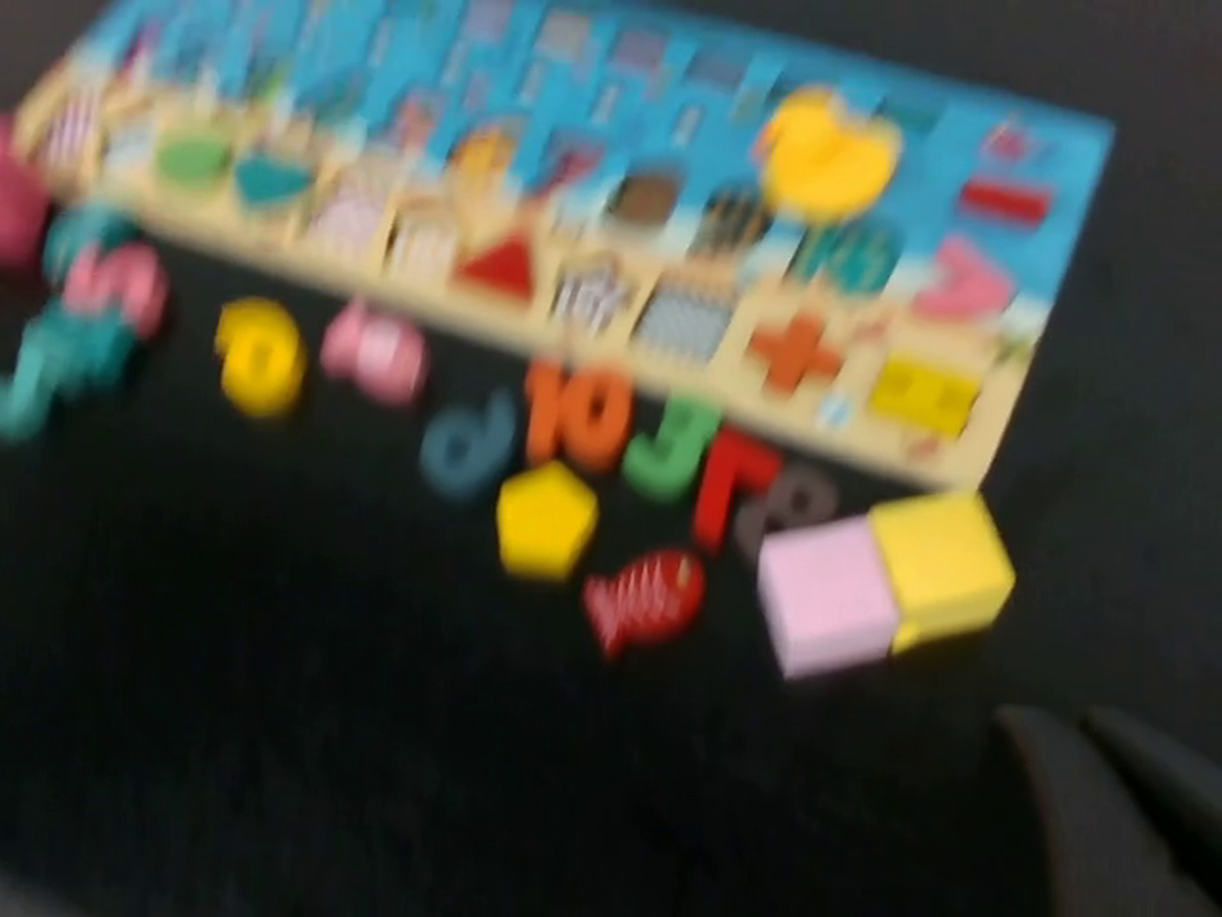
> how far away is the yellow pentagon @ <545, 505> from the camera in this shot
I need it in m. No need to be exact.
The depth of the yellow pentagon @ <545, 505> is 0.41 m.
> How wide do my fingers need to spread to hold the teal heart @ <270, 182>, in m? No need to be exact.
For the teal heart @ <270, 182>, the width is 0.03 m.
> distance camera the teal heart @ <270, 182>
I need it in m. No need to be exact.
The image puts the teal heart @ <270, 182> at a depth of 0.51 m.
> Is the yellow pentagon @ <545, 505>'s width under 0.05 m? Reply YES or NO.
YES
